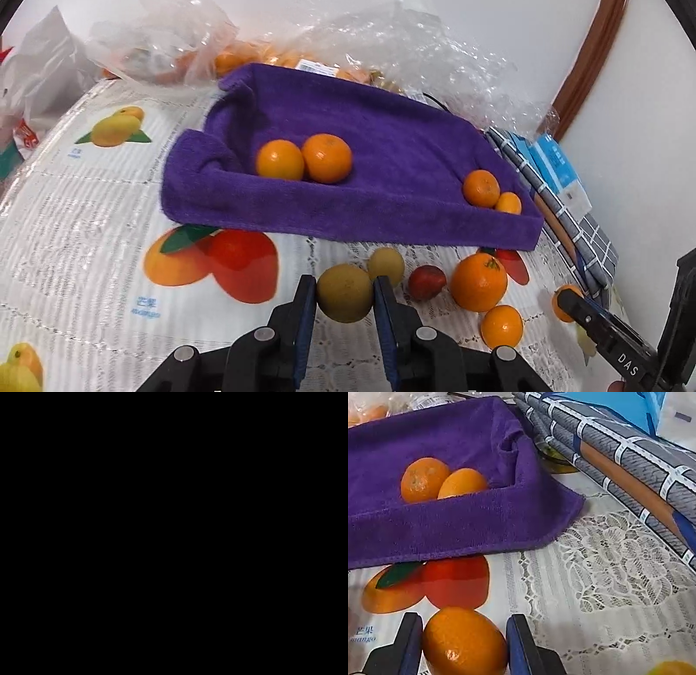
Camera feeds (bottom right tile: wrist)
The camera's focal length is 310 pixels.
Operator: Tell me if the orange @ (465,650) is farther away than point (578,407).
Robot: no
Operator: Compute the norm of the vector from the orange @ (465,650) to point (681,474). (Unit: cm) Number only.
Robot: 15.4
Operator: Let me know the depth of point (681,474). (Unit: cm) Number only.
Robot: 16.9
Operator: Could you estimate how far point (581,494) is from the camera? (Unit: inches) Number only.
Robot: 9.4
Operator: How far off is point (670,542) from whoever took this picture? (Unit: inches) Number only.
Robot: 7.3
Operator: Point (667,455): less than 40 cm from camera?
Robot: yes
